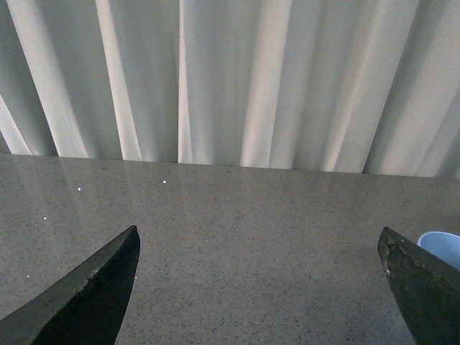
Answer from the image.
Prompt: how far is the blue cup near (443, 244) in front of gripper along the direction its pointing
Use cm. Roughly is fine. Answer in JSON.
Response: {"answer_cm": 19}

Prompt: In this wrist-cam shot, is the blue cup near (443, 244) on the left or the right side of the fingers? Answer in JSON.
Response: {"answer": "right"}

